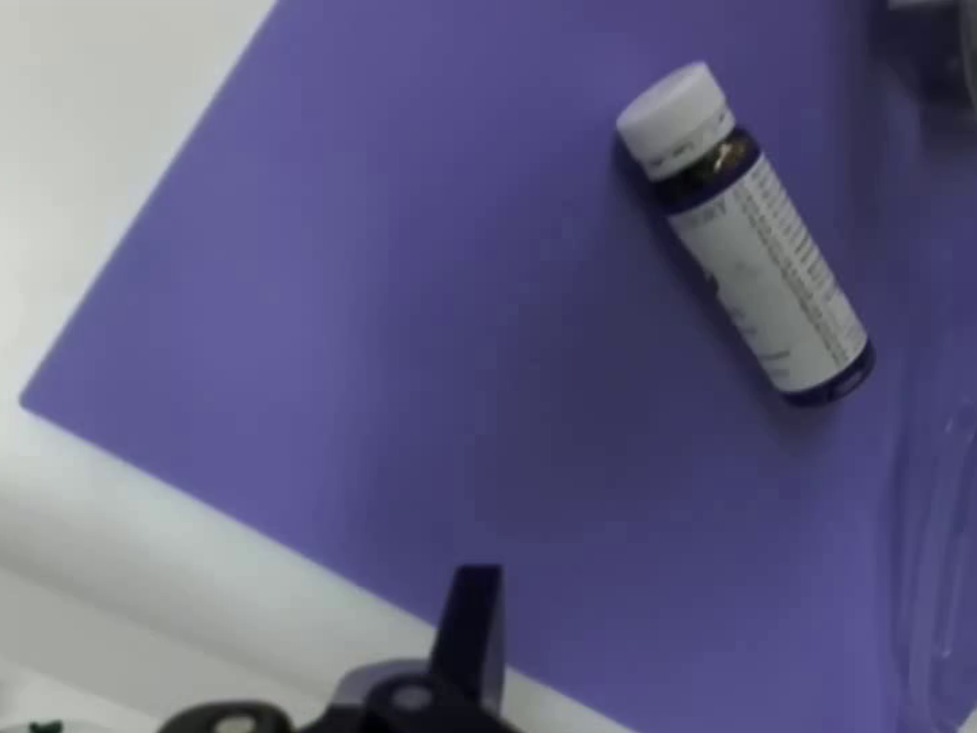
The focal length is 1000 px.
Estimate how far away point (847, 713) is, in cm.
28.3
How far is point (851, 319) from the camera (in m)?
0.22
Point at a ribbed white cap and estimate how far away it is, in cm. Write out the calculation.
Location: (679, 122)
Edge pixels: (631, 152), (723, 91)
Size in pixels = √((723 - 631)² + (152 - 91)²) = 110 px
Real size ≈ 2.2 cm
Distance = focal length · real size / size in pixels = 1000 · 2.2 / 110 = 20.0 cm
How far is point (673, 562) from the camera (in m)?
0.25
